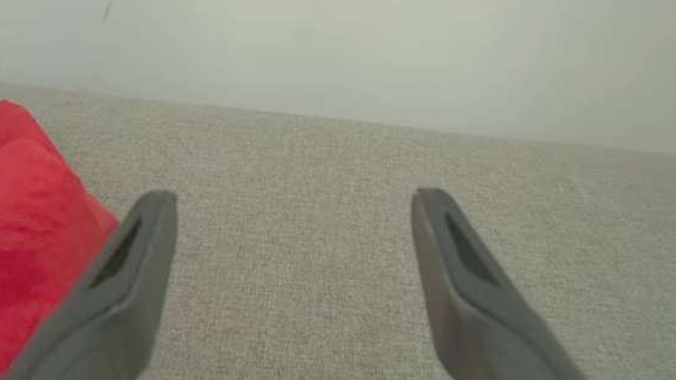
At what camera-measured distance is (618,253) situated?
29.5 cm

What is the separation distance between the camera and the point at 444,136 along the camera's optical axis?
0.379 m

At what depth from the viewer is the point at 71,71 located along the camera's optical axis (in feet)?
1.760

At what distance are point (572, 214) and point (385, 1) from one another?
25.6 cm

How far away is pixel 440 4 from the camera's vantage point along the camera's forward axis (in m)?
0.490

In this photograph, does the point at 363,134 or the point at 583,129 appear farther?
the point at 583,129

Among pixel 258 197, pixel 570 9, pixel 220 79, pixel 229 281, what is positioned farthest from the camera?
pixel 220 79

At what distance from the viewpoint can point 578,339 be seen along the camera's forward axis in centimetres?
24.4

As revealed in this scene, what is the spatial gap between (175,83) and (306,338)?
0.379 meters

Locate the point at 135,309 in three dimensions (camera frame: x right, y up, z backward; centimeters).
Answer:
(-2.9, -1.7, -8.4)

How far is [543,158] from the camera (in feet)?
1.216

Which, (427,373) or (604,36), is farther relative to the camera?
(604,36)

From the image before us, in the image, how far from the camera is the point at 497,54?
51.6 cm

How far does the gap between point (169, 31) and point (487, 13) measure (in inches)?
10.84

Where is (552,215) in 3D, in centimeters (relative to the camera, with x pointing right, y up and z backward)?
(11.1, -1.3, -31.6)

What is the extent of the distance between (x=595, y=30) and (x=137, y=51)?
40.1 centimetres

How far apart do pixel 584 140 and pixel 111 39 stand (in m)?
0.446

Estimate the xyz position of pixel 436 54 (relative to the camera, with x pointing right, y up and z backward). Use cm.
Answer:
(8.5, 11.9, -51.8)

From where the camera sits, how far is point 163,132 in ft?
1.110

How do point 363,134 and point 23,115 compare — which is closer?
point 23,115

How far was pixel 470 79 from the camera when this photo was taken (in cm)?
52.9

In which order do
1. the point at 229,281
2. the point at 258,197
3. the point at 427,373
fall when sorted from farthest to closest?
the point at 258,197
the point at 229,281
the point at 427,373

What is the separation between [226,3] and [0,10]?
206 mm
